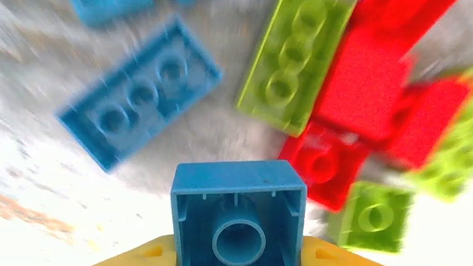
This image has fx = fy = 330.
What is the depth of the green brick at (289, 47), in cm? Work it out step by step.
Actual size ≈ 3.1 cm
Endpoints: (263, 37), (329, 64)
Size in the image = √((329 − 263)² + (64 − 37)²) = 71 px
Depth = focal length × actual size ÷ size in the image = 330 × 3.1 ÷ 71 = 14.4 cm
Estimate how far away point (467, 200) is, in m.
0.185
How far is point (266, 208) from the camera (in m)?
0.087
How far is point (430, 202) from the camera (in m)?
0.182
